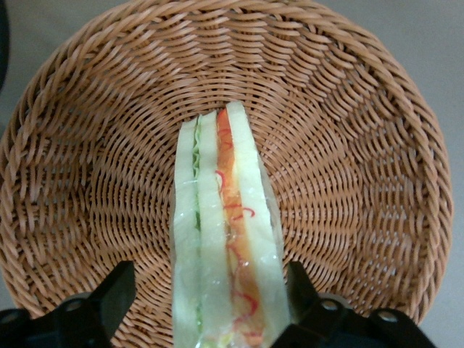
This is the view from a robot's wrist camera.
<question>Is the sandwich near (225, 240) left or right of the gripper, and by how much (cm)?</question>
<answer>0.8 cm to the right</answer>
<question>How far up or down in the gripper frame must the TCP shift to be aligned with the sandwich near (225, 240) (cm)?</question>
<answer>2.9 cm up</answer>
